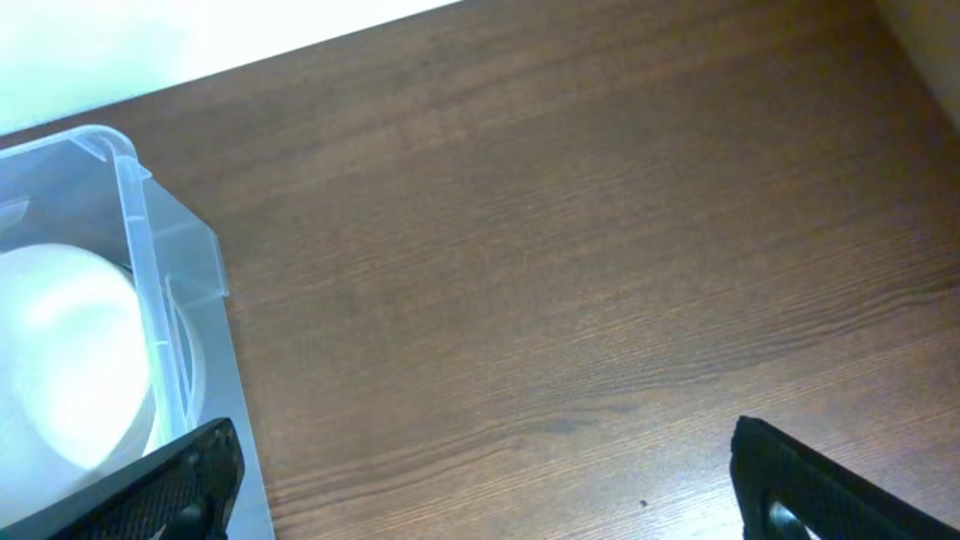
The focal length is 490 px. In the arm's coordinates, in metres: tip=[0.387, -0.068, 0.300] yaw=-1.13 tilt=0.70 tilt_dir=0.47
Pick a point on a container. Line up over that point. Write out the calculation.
Container: pixel (84, 201)
Going straight down, the gripper lands at: (484, 413)
Gap right in the image ≈ -0.286 m
Gap up in the image ≈ 0.144 m
Image right, in the arm's axes = (cos(yaw), sin(yaw)) = (cos(-1.13), sin(-1.13)) = (0.427, -0.904)
Image up, in the arm's axes = (-sin(yaw), cos(yaw)) = (0.904, 0.427)
Move = gap right · image right + gap up · image up = -0.286 · (0.427, -0.904) + 0.144 · (0.904, 0.427) = (0.008, 0.320) m
Target = tip + move = (0.387, -0.068) + (0.008, 0.320) = (0.395, 0.252) m
Distance to move = √(0.008² + 0.320²) = 0.320 m
Lined up already (within 0.02 m)? 0.320 ≥ 0.02, so no
